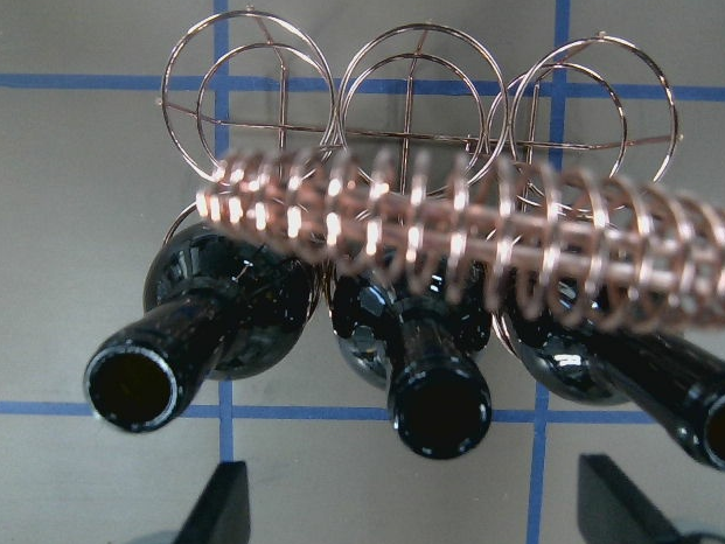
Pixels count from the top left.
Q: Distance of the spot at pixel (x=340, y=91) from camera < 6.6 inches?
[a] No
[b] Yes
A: a
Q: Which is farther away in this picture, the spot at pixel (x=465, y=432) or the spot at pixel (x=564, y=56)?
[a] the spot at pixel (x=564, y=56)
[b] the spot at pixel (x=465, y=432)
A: a
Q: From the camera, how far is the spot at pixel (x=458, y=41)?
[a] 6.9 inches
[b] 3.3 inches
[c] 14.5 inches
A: c
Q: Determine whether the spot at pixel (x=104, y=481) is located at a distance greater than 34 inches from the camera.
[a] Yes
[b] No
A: b
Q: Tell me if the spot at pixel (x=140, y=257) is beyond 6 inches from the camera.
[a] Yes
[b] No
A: a
